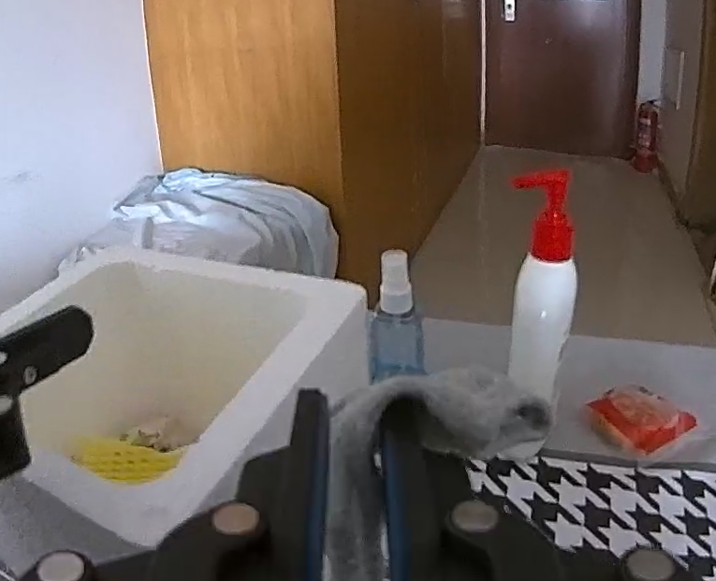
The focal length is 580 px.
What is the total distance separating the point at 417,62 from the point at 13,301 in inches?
60.87

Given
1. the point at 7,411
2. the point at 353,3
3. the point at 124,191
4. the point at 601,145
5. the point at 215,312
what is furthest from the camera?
the point at 601,145

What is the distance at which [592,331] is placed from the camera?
1.746 m

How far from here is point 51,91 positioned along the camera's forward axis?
44.62 inches

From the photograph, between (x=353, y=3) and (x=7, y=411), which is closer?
(x=7, y=411)

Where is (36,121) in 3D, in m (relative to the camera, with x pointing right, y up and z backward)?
(-0.730, 0.375, -1.113)

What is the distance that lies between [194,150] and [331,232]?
469 mm

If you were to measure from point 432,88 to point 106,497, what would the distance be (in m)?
2.262

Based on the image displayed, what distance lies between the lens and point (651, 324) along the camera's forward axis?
5.744 ft

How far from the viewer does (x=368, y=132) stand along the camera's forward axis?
5.060 feet

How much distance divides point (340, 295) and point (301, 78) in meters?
1.176

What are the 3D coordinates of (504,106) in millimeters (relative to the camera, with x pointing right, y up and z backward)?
(942, 1167, -3450)

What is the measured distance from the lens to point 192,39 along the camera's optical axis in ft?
4.452

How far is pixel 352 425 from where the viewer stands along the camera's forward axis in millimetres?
112

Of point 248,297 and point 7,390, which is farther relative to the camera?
point 248,297

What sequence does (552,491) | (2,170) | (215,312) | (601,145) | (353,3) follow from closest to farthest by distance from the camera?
(215,312) → (552,491) → (2,170) → (353,3) → (601,145)

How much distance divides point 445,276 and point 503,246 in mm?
371

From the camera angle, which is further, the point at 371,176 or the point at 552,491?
the point at 371,176

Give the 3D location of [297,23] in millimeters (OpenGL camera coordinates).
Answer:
(-144, 630, -1253)

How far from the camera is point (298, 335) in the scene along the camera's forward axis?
0.793 ft

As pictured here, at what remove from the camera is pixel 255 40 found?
4.290 ft

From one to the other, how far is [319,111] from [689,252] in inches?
69.69

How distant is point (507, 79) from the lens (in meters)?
3.365
